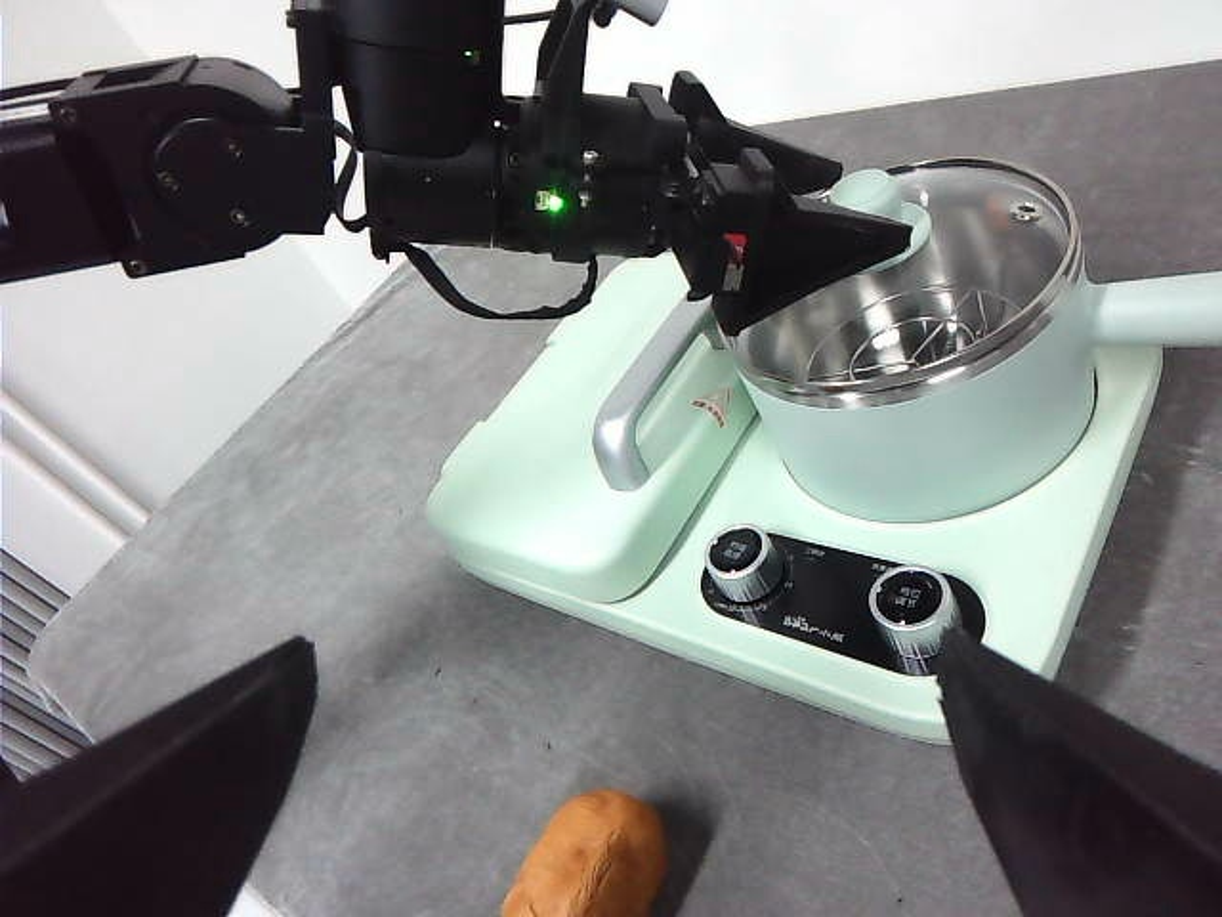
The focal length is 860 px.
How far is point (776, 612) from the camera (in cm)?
40.1
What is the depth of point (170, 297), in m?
1.436
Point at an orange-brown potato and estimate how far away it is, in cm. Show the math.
Location: (596, 864)
Endpoints: (529, 853), (665, 853)
Size in pixels = 665 − 529 = 136 px
Actual size ≈ 5.9 cm
Depth = focal length × actual size ÷ size in pixels = 860 × 5.9 ÷ 136 = 37.3 cm
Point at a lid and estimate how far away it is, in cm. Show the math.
Location: (965, 297)
Endpoints: (822, 405), (1033, 174)
Size in pixels = √((1033 − 822)² + (405 − 174)²) = 313 px
Actual size ≈ 13.9 cm
Depth = focal length × actual size ÷ size in pixels = 860 × 13.9 ÷ 313 = 38.2 cm
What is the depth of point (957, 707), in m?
0.115
